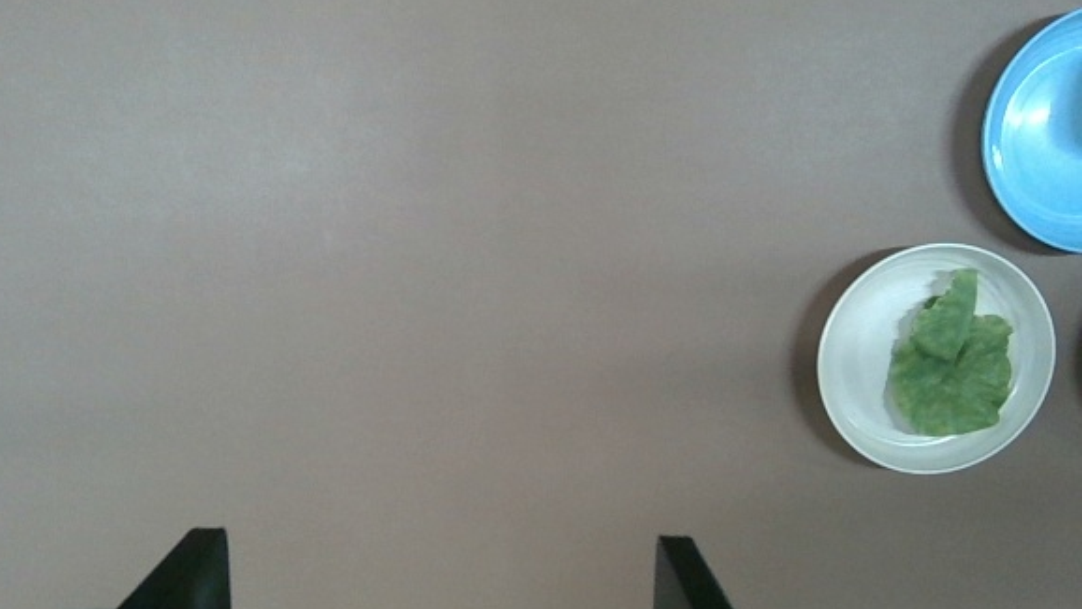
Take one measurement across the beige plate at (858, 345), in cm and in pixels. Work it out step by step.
True span ≈ 19.7 cm
Opposite edges: (936, 244), (936, 473)
Apparent span = 473 − 244 = 229 px
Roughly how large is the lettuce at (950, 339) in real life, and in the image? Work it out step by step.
True span ≈ 13.4 cm
Opposite edges: (950, 280), (950, 435)
Apparent span = 435 − 280 = 155 px
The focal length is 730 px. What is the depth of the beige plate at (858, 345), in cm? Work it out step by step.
Depth = focal length × true span ÷ apparent span = 730 × 19.7 ÷ 229 = 62.8 cm
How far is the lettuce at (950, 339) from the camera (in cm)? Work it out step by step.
Depth = focal length × true span ÷ apparent span = 730 × 13.4 ÷ 155 = 63.1 cm
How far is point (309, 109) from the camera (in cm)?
60.5
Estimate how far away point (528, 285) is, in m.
0.623
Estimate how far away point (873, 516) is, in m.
0.646
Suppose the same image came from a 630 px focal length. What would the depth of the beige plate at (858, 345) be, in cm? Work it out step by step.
Depth = focal length × true span ÷ apparent span = 630 × 19.7 ÷ 229 = 54.2 cm
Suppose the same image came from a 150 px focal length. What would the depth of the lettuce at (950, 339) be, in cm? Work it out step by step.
Depth = focal length × true span ÷ apparent span = 150 × 13.4 ÷ 155 = 13.0 cm
